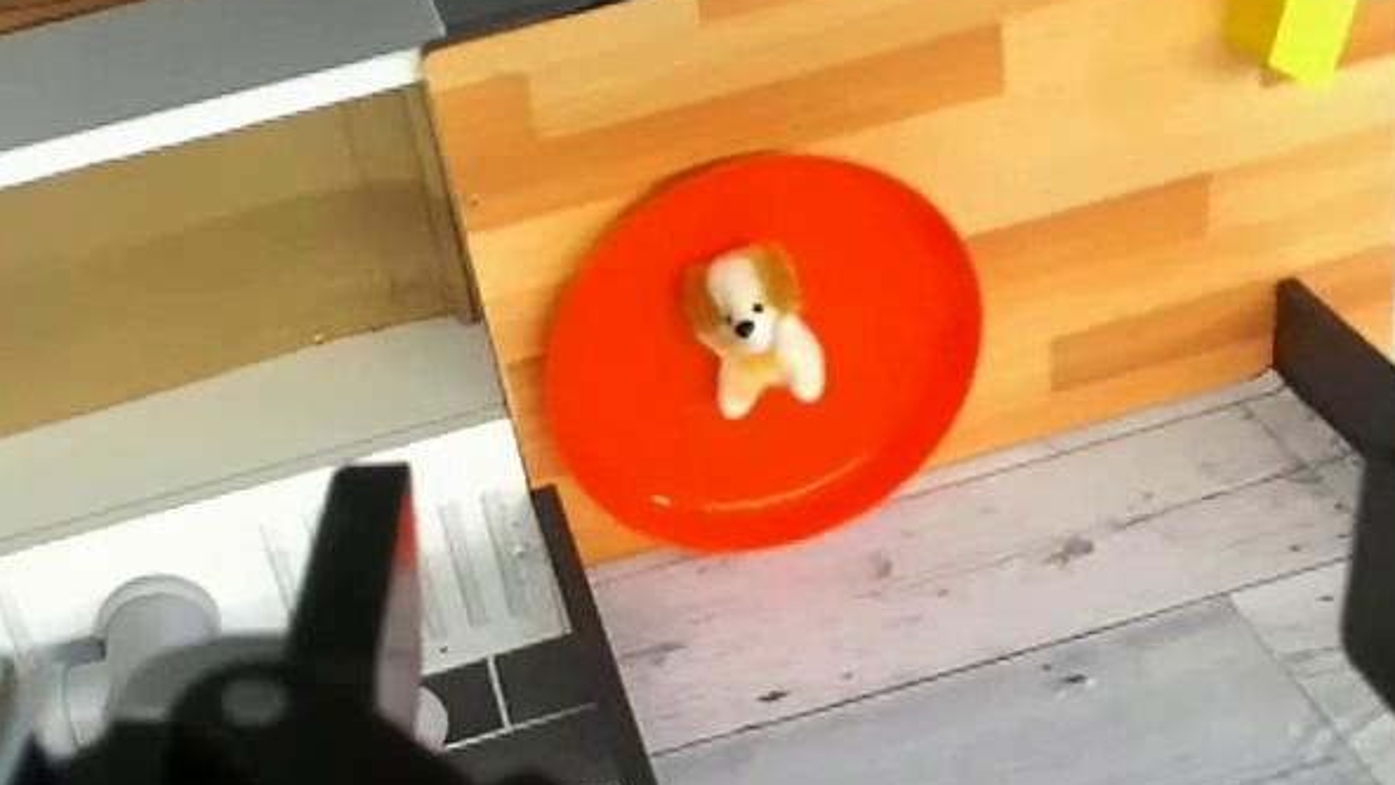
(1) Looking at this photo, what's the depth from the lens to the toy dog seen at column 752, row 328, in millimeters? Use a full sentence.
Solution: The toy dog seen at column 752, row 328 lies at roughly 674 millimeters from the camera.
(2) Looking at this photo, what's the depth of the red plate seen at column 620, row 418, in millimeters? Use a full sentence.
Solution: The red plate seen at column 620, row 418 lies at roughly 709 millimeters from the camera.
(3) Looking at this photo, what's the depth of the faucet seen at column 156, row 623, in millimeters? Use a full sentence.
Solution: The faucet seen at column 156, row 623 lies at roughly 707 millimeters from the camera.
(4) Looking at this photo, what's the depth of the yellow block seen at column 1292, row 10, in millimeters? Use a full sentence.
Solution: The yellow block seen at column 1292, row 10 lies at roughly 663 millimeters from the camera.
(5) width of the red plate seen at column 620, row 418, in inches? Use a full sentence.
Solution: From the image, the width of the red plate seen at column 620, row 418 is estimated at 7.3 inches.
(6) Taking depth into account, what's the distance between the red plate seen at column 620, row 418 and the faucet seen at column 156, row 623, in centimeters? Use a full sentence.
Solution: The segment joining the red plate seen at column 620, row 418 and the faucet seen at column 156, row 623 has a length of 20.7 centimeters.
